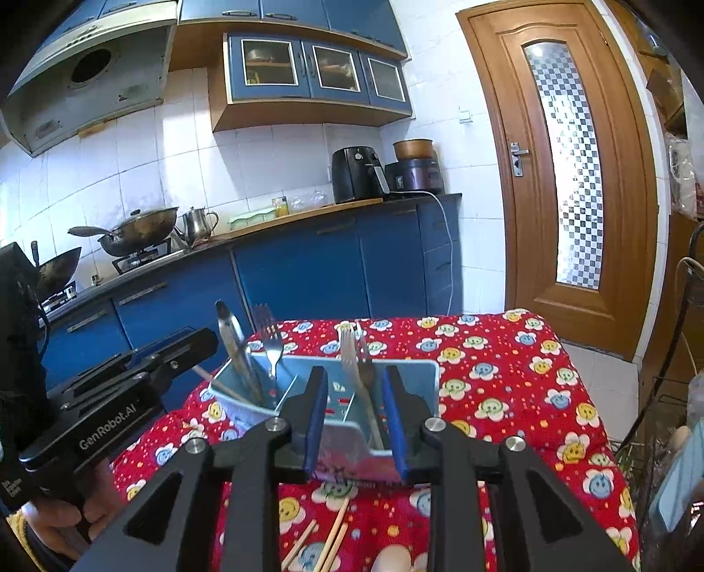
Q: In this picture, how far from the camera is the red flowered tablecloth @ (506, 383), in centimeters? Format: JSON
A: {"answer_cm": 28.9}
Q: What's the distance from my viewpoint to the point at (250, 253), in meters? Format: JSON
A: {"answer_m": 0.746}
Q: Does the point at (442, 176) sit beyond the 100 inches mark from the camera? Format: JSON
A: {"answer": false}
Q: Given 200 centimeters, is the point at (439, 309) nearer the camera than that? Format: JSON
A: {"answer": true}
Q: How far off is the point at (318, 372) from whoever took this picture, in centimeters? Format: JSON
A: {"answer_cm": 11.6}
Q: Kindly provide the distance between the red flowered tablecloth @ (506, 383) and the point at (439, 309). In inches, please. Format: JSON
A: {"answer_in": 48.2}
